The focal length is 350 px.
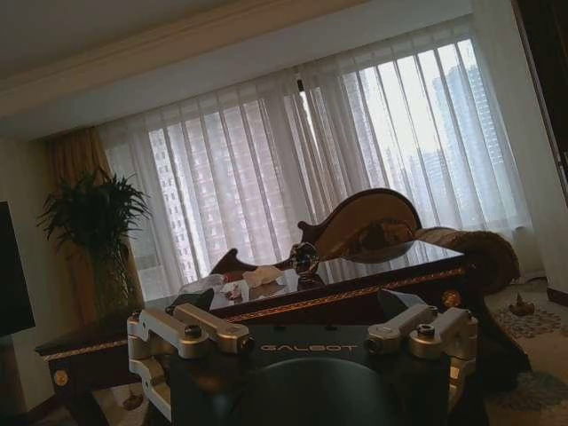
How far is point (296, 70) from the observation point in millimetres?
3182

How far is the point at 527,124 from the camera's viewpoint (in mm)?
2214

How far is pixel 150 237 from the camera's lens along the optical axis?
334.2cm

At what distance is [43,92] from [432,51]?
3.125m

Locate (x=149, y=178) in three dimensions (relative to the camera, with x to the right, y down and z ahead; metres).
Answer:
(-1.254, -0.347, 3.331)

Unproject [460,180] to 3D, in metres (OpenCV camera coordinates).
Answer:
(1.551, -0.296, 2.976)

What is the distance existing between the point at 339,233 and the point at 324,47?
1.486m

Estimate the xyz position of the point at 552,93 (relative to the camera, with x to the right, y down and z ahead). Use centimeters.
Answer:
(155.8, -69.4, 197.0)

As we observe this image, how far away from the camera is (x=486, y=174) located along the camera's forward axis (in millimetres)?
2949

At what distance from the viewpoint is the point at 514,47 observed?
2.149 meters

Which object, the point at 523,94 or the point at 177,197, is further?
the point at 177,197

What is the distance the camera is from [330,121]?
3.149 meters

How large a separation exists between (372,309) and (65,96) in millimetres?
2610

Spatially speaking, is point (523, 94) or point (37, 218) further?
point (37, 218)

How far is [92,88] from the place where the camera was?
2422mm

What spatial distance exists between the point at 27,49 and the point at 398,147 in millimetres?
2850

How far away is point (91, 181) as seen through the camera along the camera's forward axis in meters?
2.527

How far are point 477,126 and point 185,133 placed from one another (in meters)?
2.611

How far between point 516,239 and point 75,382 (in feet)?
10.618

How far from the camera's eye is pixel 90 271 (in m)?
3.196
